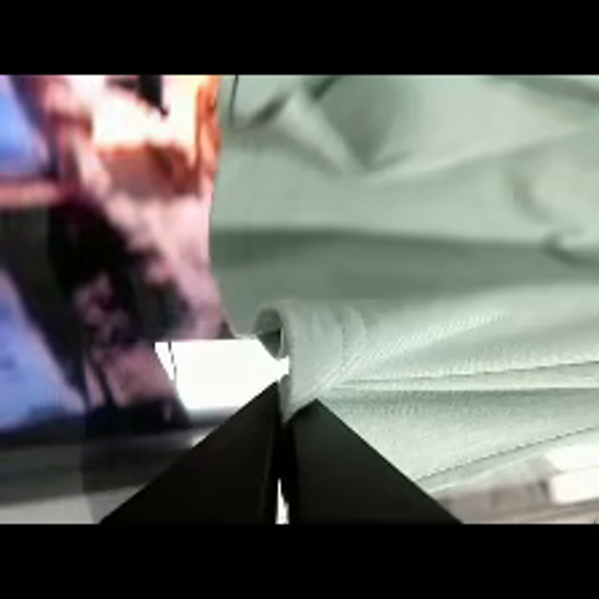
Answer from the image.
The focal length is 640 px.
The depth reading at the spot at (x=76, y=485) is 304 mm.
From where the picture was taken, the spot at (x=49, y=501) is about 305 mm away.
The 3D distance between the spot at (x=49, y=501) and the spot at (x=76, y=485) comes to 15 mm.
